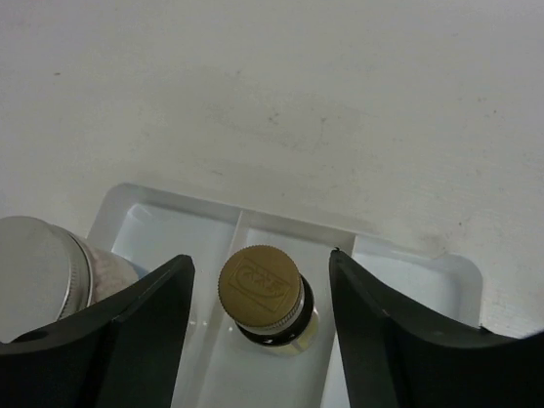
In this image, the depth of the spot at pixel x=466, y=307 is roughly 24.9cm.
The camera is separated from the spot at pixel x=473, y=236 by 27.6cm.
In the comparison between the spot at pixel x=126, y=328 and the spot at pixel x=360, y=270, the closer to the camera is the spot at pixel x=126, y=328.
